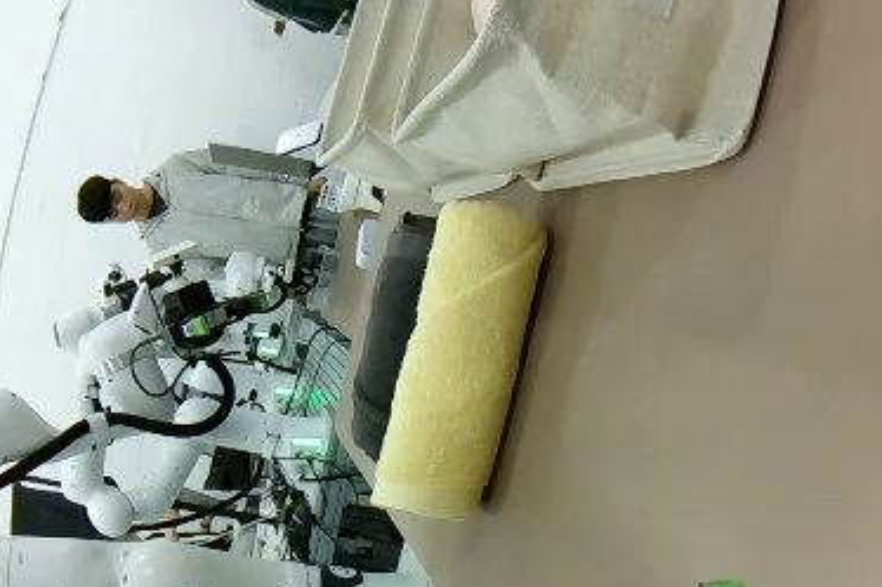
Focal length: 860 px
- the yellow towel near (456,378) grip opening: 7 centimetres
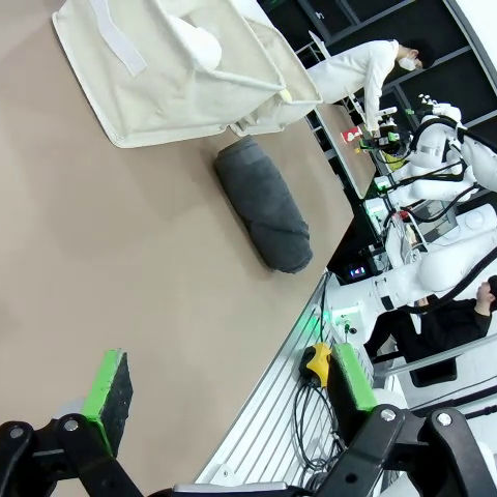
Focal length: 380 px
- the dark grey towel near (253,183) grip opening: 8 centimetres
